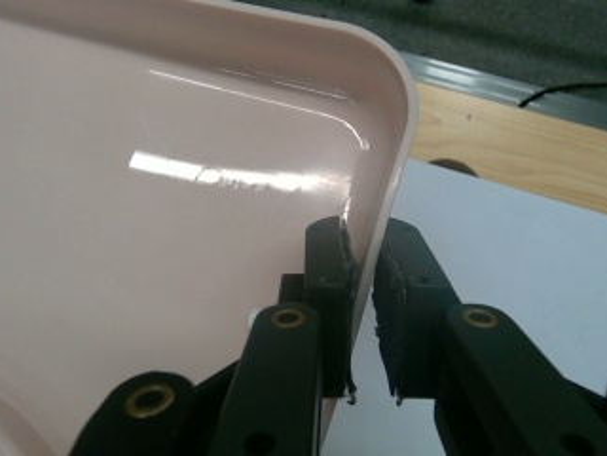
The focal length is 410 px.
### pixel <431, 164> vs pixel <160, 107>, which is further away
Pixel <431, 164> is deeper.

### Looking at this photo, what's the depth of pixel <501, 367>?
Looks like 0.057 m.

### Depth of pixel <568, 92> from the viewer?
1.048 m.

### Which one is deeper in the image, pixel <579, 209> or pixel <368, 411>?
That would be pixel <579, 209>.

